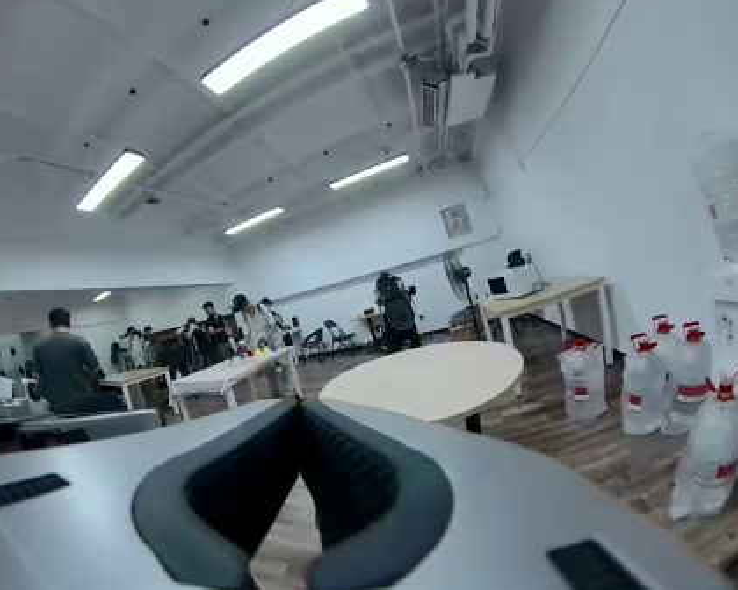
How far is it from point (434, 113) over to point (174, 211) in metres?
4.99 m
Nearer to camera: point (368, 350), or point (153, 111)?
point (153, 111)
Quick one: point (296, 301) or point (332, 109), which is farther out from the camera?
point (296, 301)
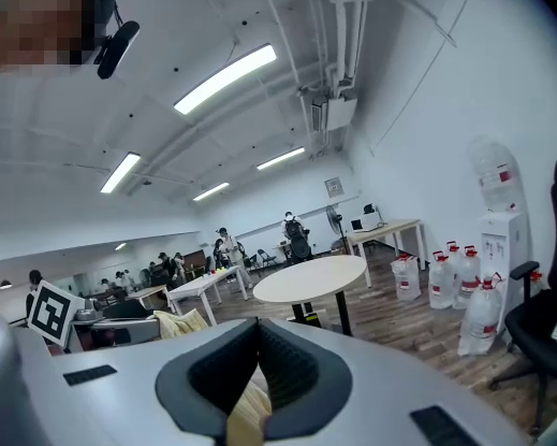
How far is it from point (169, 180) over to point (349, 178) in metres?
5.68 m
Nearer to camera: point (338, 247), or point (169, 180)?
point (169, 180)
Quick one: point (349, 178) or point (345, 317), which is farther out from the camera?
point (349, 178)
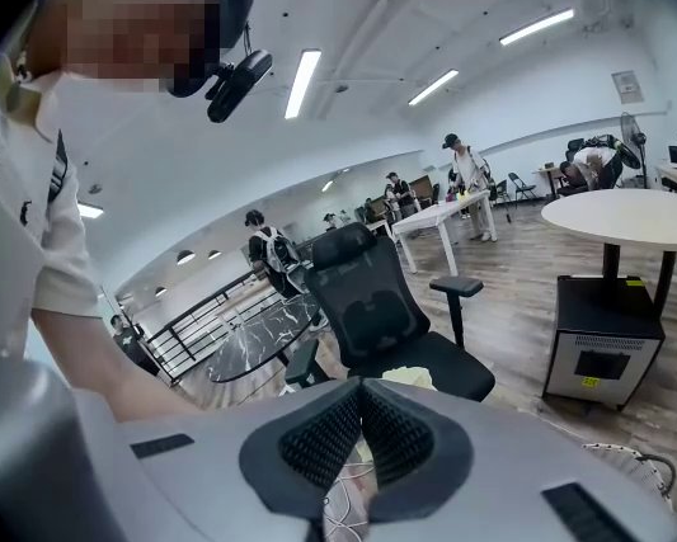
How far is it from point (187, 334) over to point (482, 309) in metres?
6.07 m
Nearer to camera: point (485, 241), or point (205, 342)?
point (485, 241)
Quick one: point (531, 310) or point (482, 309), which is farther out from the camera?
point (482, 309)
